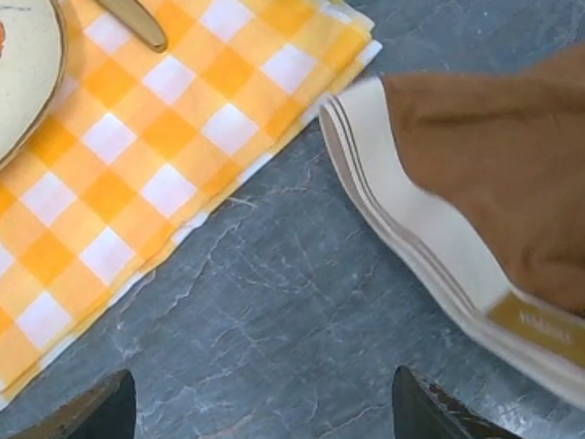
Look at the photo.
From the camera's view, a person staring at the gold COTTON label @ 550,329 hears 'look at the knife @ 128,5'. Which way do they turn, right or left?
left
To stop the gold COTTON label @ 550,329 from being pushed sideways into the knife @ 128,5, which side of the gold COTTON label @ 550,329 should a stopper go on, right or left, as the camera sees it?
left
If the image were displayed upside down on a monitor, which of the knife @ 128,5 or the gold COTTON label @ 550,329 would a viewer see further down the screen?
the knife
